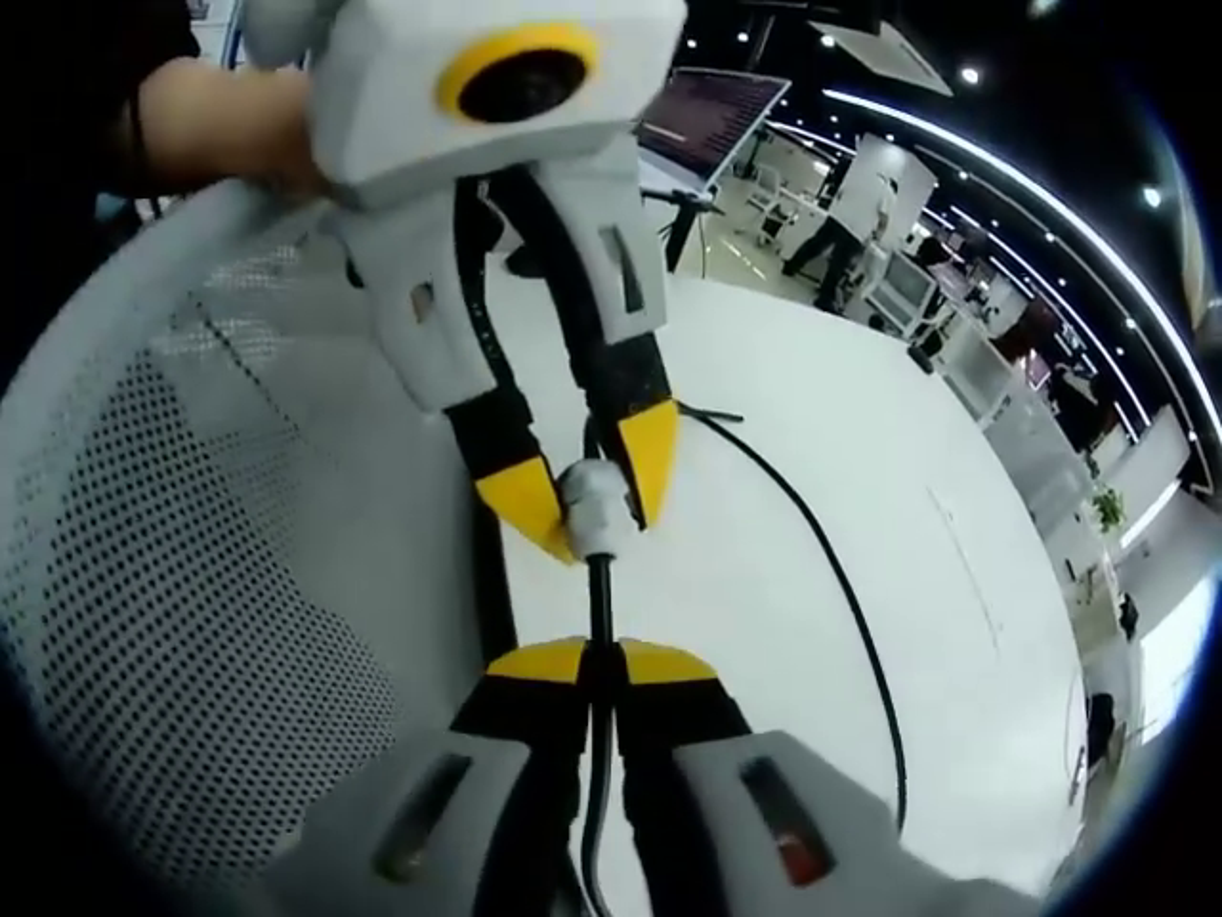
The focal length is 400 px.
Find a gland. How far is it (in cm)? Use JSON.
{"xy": [590, 491], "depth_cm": 11.5}
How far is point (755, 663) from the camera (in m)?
0.241
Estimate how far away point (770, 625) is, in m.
0.263
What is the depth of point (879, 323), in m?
2.569
